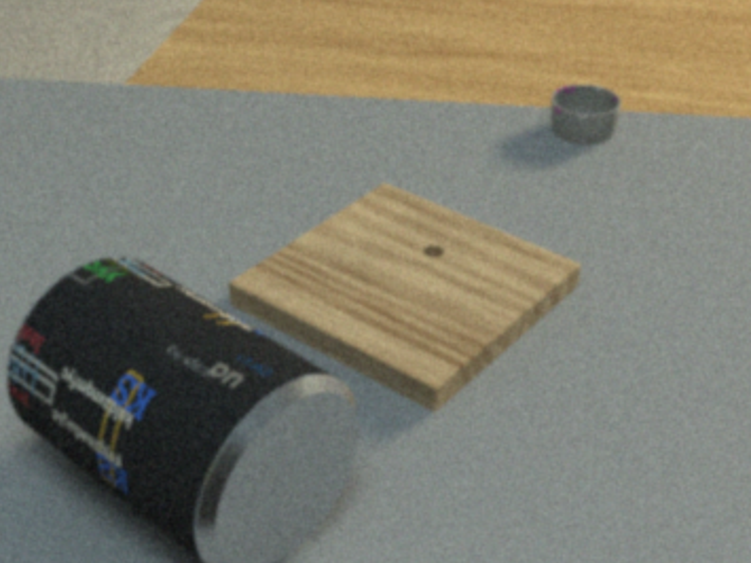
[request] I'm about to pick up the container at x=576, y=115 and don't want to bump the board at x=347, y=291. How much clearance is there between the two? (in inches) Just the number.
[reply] 4.5
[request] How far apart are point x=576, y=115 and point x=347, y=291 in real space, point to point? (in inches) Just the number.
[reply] 7.7
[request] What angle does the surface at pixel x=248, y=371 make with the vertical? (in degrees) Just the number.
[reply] 88
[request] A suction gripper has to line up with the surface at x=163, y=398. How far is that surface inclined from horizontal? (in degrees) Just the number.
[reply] 34
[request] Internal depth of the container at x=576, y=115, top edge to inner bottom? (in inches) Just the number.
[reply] 0.6
